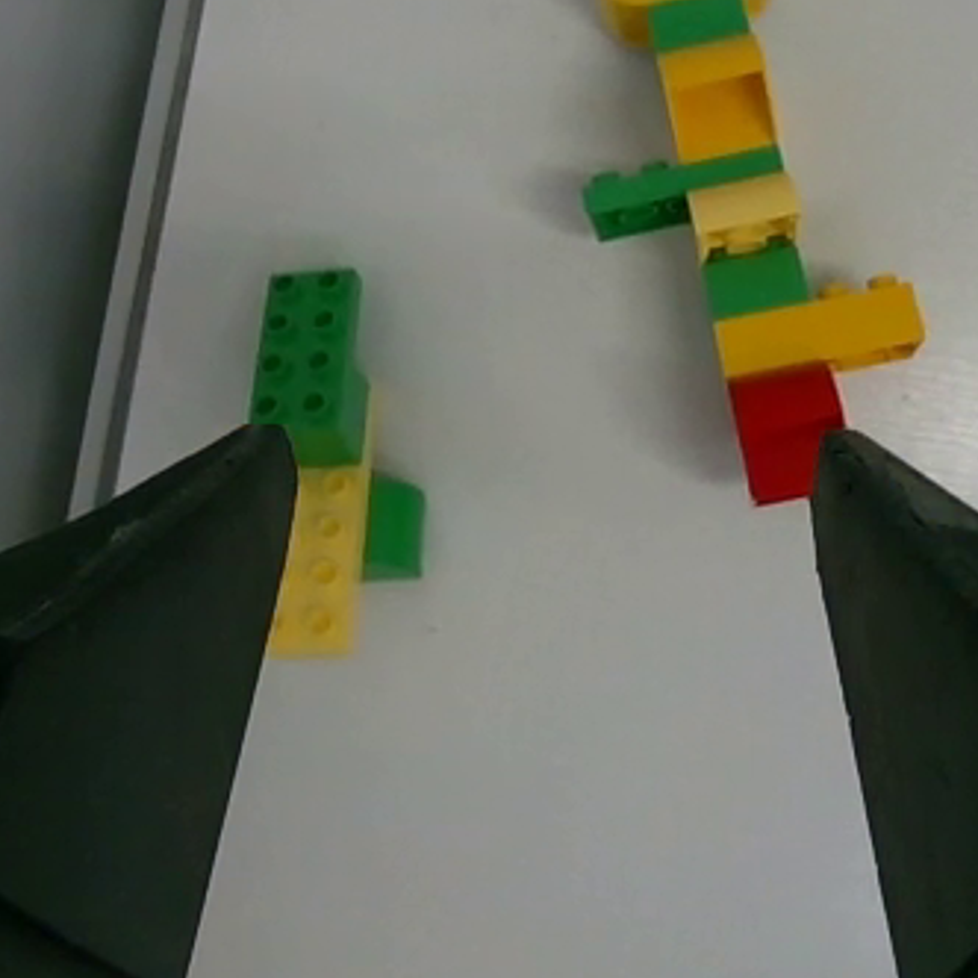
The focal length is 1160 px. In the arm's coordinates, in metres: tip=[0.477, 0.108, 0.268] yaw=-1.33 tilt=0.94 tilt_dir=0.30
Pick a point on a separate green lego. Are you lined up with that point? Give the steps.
Separate green lego: pixel (310, 387)
Where the gripper would land if lowered straight down: (640, 407)
Gap right in the picture ≈ -0.106 m
Gap up in the picture ≈ 0.009 m
Picture right, in the arm's axes = (cos(yaw), sin(yaw)) = (cos(-1.33), sin(-1.33)) = (0.238, -0.971)
Picture up, in the arm's axes = (-sin(yaw), cos(yaw)) = (0.971, 0.238)
Move = gap right × picture right + gap up × picture up = -0.106 × (0.238, -0.971) + 0.009 × (0.971, 0.238) = (-0.016, 0.105) m
Goal = tip + move = (0.477, 0.108) + (-0.016, 0.105) = (0.461, 0.213) m
Length of the move = √((-0.016)² + 0.105²) = 0.106 m
Lined up (within 0.02 m)? 0.106 ≥ 0.02, so no
